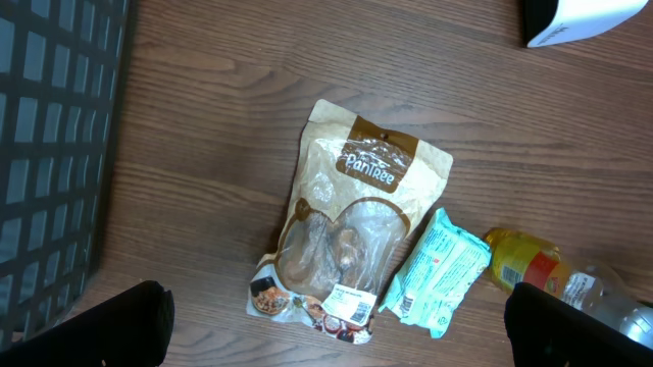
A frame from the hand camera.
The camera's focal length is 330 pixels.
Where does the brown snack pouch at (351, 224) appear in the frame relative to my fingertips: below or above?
Above.
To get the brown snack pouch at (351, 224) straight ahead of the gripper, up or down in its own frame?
Down.
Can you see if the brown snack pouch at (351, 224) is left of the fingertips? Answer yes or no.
No.
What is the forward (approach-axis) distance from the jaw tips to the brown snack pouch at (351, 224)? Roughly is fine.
21 cm.
